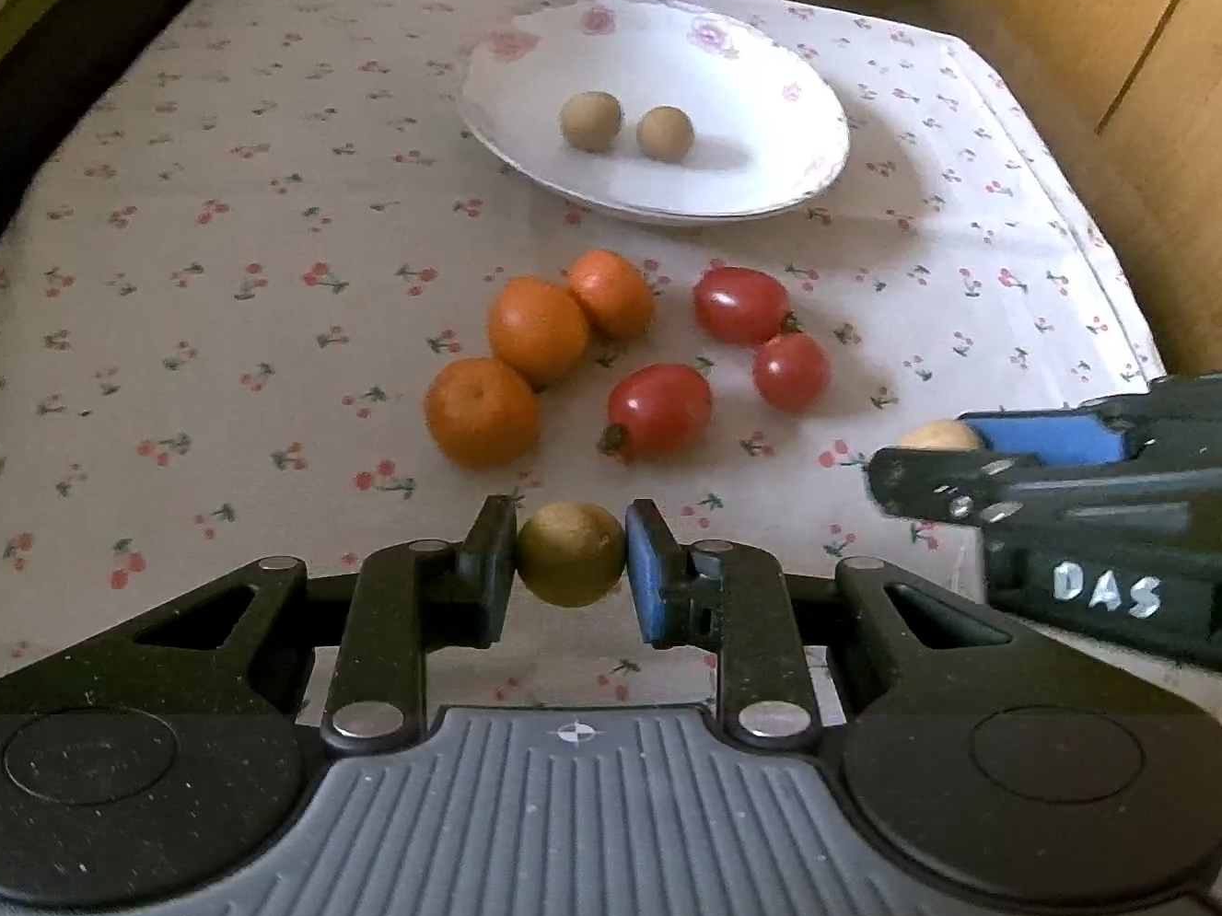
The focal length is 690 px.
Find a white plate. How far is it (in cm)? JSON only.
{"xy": [769, 123], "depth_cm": 32.3}
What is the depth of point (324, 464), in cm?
21.2
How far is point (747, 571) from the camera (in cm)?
9.6
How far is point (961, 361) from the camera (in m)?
0.265
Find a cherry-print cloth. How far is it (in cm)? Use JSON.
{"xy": [216, 310], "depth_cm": 23.7}
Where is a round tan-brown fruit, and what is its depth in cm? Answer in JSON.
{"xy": [569, 547], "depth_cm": 13.7}
